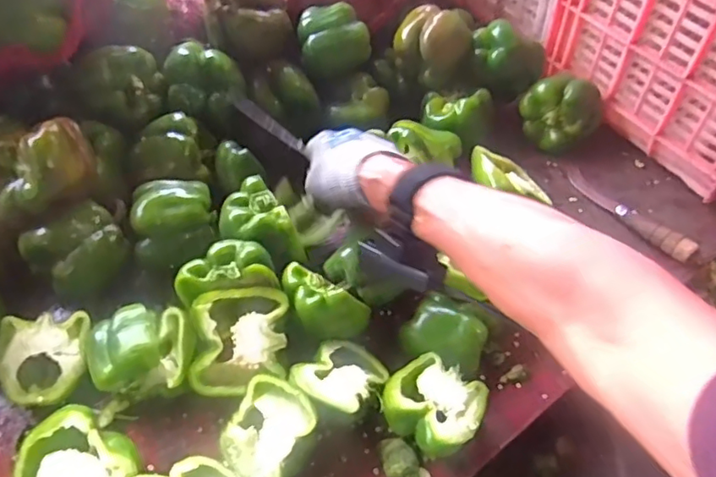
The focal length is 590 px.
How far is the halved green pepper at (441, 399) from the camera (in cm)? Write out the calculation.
Edges: (387, 380), (475, 435)
True size ~ 9.0 cm
Apparent size = sqrt((475 - 387)**2 + (435 - 380)**2) = 104 px
Distance from the camera = focal length * true size / apparent size = 590 * 9.0 / 104 = 51.1 cm
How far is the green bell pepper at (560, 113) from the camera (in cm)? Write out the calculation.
Edges: (518, 112), (603, 112)
True size ~ 10.4 cm
Apparent size = 603 - 518 = 85 px
Distance from the camera = focal length * true size / apparent size = 590 * 10.4 / 85 = 72.2 cm
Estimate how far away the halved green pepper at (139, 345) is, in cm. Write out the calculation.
Edges: (84, 351), (193, 351)
True size ~ 9.6 cm
Apparent size = 193 - 84 = 109 px
Distance from the camera = focal length * true size / apparent size = 590 * 9.6 / 109 = 52.0 cm
